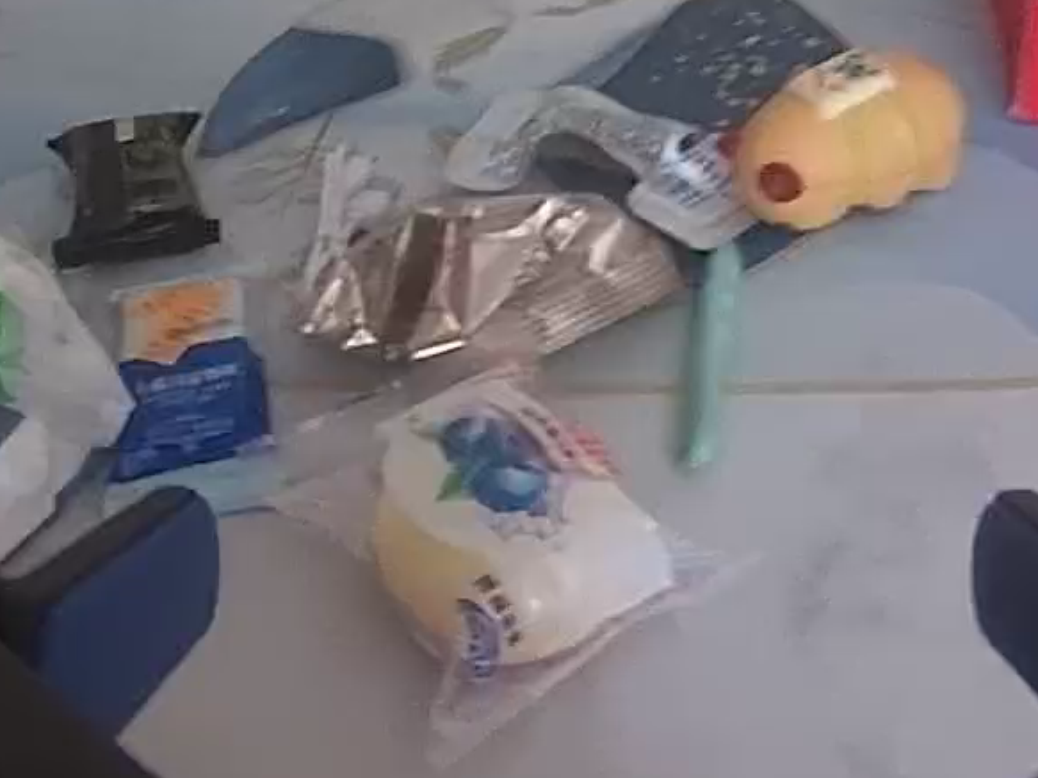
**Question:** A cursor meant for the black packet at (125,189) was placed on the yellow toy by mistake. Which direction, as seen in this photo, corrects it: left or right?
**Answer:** left

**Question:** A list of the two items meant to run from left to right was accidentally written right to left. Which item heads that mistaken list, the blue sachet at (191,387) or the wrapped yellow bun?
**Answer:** the wrapped yellow bun

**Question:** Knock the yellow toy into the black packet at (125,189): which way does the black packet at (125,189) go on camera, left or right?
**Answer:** left

